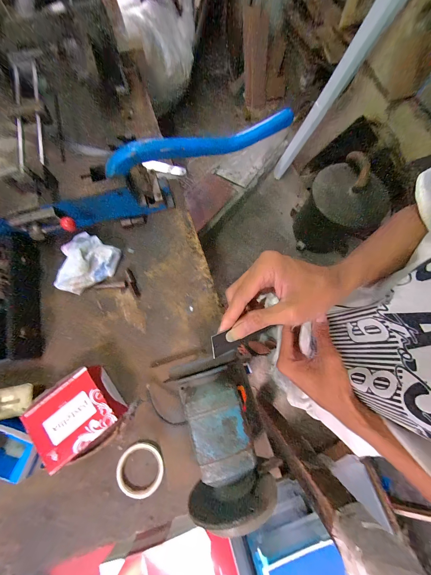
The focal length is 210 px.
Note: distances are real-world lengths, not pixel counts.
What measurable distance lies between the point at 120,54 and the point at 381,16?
1066 mm

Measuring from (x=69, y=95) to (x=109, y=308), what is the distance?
692mm

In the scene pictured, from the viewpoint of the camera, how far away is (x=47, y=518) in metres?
0.415

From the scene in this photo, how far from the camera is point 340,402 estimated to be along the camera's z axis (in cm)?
25.6

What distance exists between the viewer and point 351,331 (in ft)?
0.949

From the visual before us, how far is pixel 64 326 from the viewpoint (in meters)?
0.514

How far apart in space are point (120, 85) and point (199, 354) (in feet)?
2.917

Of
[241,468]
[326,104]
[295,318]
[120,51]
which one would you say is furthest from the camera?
[326,104]

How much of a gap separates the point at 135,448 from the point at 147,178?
0.641 metres

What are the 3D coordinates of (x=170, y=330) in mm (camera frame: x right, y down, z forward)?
(-110, 106, 521)

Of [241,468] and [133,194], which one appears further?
[133,194]

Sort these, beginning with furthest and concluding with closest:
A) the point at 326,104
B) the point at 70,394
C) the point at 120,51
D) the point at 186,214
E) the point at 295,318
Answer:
the point at 326,104
the point at 120,51
the point at 186,214
the point at 70,394
the point at 295,318

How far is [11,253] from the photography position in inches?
20.17

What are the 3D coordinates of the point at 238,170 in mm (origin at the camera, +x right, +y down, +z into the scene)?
(171, -853, 1558)

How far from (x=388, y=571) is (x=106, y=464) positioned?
48.9cm

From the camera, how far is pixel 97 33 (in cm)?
62.7

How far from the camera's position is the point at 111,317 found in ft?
1.735

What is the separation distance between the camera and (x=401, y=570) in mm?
249

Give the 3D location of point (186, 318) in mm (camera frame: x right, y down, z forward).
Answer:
(-72, 77, 530)

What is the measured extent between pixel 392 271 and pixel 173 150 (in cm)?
49.2

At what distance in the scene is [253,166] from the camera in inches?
60.47

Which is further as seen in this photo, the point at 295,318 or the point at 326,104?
the point at 326,104

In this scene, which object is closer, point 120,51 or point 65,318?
point 65,318
